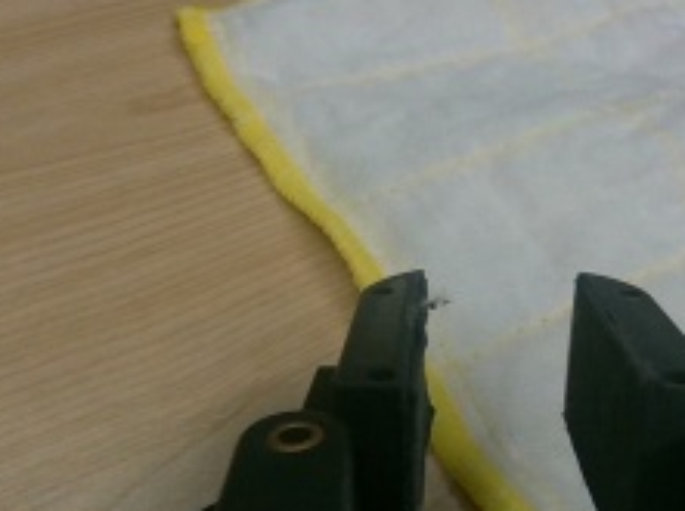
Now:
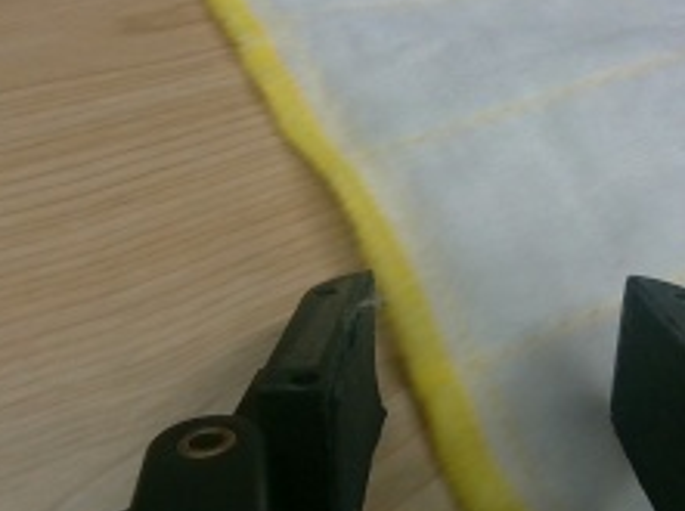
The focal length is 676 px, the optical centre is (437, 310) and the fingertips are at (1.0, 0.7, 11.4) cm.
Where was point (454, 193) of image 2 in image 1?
[424, 232]
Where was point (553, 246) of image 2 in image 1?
[507, 269]
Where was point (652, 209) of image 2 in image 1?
[583, 236]
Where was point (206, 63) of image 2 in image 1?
[206, 135]
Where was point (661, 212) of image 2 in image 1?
[590, 238]
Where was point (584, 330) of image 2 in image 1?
[536, 336]
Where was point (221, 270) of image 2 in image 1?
[239, 304]
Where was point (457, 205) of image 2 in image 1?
[428, 241]
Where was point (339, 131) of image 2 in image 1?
[325, 187]
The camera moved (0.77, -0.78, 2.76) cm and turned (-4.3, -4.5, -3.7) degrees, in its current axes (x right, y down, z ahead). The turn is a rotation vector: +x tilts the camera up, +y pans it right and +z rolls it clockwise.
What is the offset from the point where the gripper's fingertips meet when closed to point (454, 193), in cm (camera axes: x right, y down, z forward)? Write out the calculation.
In image 1: (424, 232)
Lens distortion: small
Without the rotation = (424, 232) rotated by (4.3, 4.5, 3.7) degrees = (484, 181)
Disparity in x = 484 - 454 = 30 px
Pixels from centre = 484 - 437 = 47 px
Depth = (focal length * move right - pixels from centre * move ahead) / disparity = (676 * 0.77 - 47 * 2.76) / 30 = (520.52 - 129.72) / 30 = 390.8 / 30 = 13.0 cm
Right of the camera = (x - centre x) * depth / focal length = (454 - 437) * 13.0 / 676 = 0.3 cm
Down from the camera = (y - centre y) * depth / focal length = (193 - 310) * 13.0 / 676 = -2.2 cm
Offset = (right, down, depth) - fingertips = (0.3, -2.2, 13.0) - (1.0, 0.7, 11.4) = (-0.7, -2.9, 1.6) cm
Between the fingers? no
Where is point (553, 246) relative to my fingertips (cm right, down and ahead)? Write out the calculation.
In image 1: (507, 269)
Lens distortion: small
Without the rotation = (507, 269) rotated by (4.3, 4.5, 3.7) degrees = (566, 223)
Disparity in y = 223 - 246 = -23 px
Pixels from centre = 223 - 310 = -87 px
Depth = (focal length * move down - pixels from centre * move ahead) / disparity = (676 * (-0.78) - (-87) * 2.76) / (-23) = (-527.28 - (-240.12)) / (-23) = -287.16 / (-23) = 12.5 cm
Right of the camera = (x - centre x) * depth / focal length = (553 - 437) * 12.5 / 676 = 2.1 cm
Down from the camera = (y - centre y) * depth / focal length = (246 - 310) * 12.5 / 676 = -1.2 cm
Offset = (right, down, depth) - fingertips = (2.1, -1.2, 12.5) - (1.0, 0.7, 11.4) = (1.1, -1.9, 1.1) cm
Between the fingers? no
